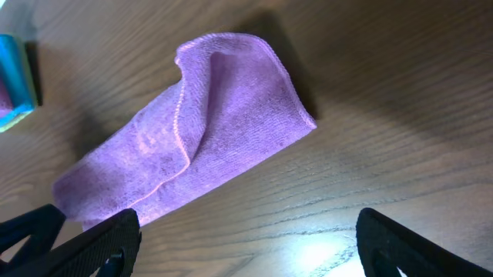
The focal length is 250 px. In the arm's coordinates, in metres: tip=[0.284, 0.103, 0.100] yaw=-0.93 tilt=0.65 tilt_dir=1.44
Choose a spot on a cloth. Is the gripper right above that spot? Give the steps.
Cloth: at (226, 116)
Where the gripper would land: (314, 184)
Error right in the image ≈ -0.066 m
Error up in the image ≈ 0.053 m
Image right, in the arm's axes = (cos(yaw), sin(yaw)) = (cos(-0.93), sin(-0.93)) = (0.598, -0.802)
Image up, in the arm's axes = (-sin(yaw), cos(yaw)) = (0.802, 0.598)
Move = error right × image right + error up × image up = -0.066 × (0.598, -0.802) + 0.053 × (0.802, 0.598) = (0.003, 0.085) m
Target = tip + move = (0.284, 0.103) + (0.003, 0.085) = (0.287, 0.188) m
Distance to move = √(0.003² + 0.085²) = 0.085 m
Lined up (within 0.02 m)? 0.085 ≥ 0.02, so no
